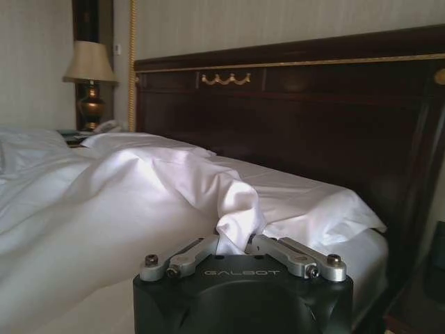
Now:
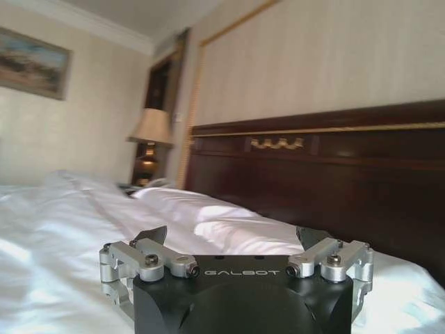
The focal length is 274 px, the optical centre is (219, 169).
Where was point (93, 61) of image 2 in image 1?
out of view
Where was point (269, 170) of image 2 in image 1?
[220, 107]
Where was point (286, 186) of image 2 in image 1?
[237, 123]
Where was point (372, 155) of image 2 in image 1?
[316, 90]
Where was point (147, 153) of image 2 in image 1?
[89, 94]
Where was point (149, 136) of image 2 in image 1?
[87, 74]
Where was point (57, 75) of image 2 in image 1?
out of view
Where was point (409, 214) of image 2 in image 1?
[346, 145]
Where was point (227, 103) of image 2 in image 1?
[171, 33]
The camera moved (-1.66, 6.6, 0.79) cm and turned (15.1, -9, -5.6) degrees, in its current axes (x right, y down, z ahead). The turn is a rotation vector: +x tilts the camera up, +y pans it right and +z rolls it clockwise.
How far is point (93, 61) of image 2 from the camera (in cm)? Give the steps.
In image 1: out of view, so can't triangulate
Depth ≈ 330.3 cm
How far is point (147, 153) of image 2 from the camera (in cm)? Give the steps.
In image 1: (89, 94)
Lens distortion: small
Without the rotation = (89, 94) rotated by (-15.1, 9, 5.6) degrees = (146, 161)
Disparity in y = 161 - 153 = 8 px, too small to triangulate
Depth ≈ 247.9 cm
